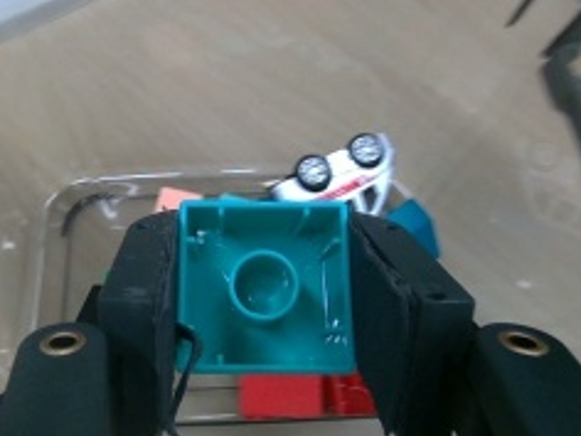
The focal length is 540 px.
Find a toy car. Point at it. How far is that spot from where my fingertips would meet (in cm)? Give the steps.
Where the fingertips would meet: pixel (257, 250), depth ≈ 11.2 cm
Toy car: pixel (348, 176), depth ≈ 24.0 cm
Ahead = object depth - fingertip depth = 24.0 - 11.2 = 12.8 cm
Right of the fingertips ≈ 5.1 cm
Down from the fingertips ≈ -2.6 cm
Total distance = √(ahead² + right² + down²) = √(12.8² + 5.1² + (-2.6)²) = 14.0 cm
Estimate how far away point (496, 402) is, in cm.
6.2
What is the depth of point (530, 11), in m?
0.191
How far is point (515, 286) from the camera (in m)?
0.267
